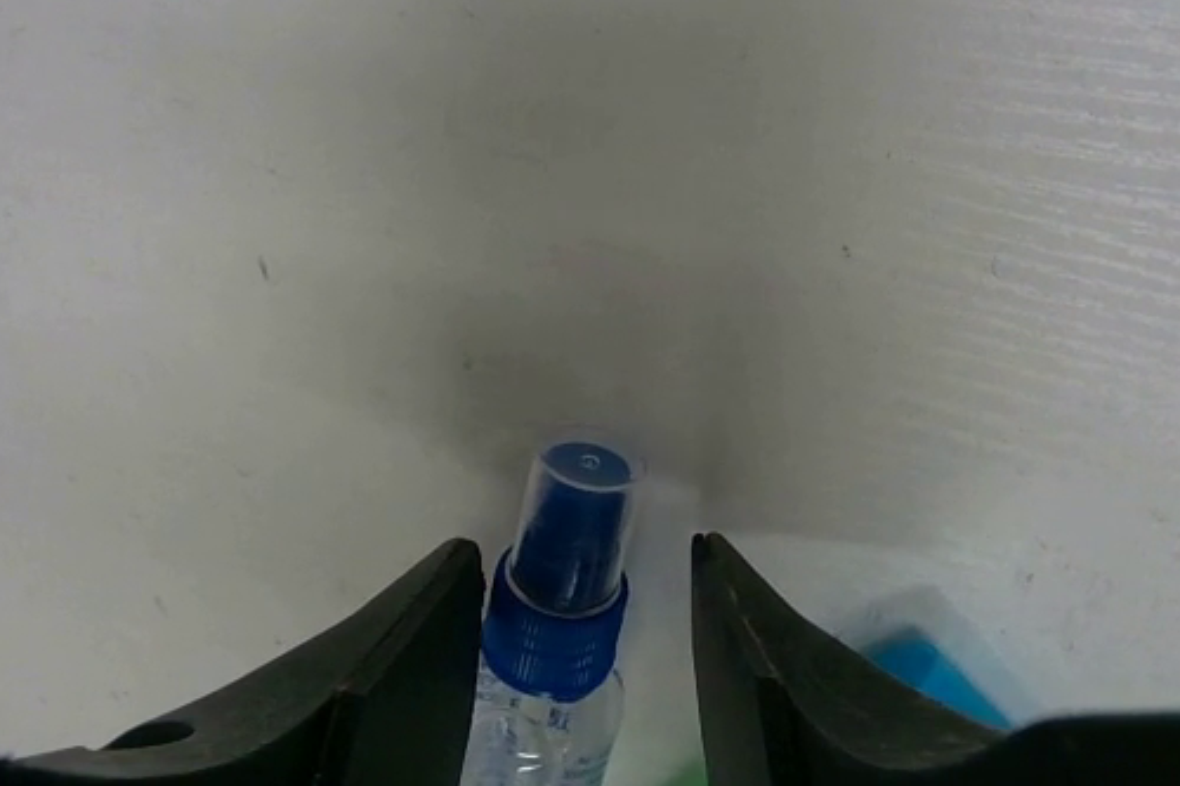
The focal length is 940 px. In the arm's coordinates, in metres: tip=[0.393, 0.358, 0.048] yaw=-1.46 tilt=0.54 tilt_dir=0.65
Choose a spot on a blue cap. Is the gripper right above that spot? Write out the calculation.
Blue cap: at (555, 636)
Going straight down, the gripper lands at: (585, 554)
Error right in the image ≈ -0.001 m
Error up in the image ≈ -0.009 m
Image right, in the arm's axes = (cos(yaw), sin(yaw)) = (cos(-1.46), sin(-1.46)) = (0.111, -0.994)
Image up, in the arm's axes = (-sin(yaw), cos(yaw)) = (0.994, 0.111)
Move = error right × image right + error up × image up = -0.001 × (0.111, -0.994) + (-0.009) × (0.994, 0.111) = (-0.009, 0.000) m
New position = tip + move = (0.393, 0.358) + (-0.009, 0.000) = (0.384, 0.358) m
Distance to move = √((-0.009)² + 0.000²) = 0.009 m
Lined up (within 0.02 m)? 0.009 < 0.02, so yes
